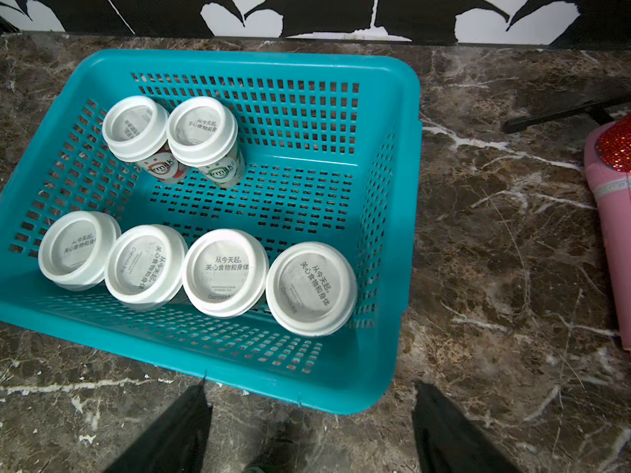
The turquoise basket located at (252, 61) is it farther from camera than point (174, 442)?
Yes.
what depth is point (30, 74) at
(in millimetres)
451 millimetres.
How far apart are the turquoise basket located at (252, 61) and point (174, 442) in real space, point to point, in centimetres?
28.0 centimetres.
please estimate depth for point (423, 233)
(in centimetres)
29.4 centimetres.
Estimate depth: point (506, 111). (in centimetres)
33.4 centimetres.
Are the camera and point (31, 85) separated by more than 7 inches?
Yes.
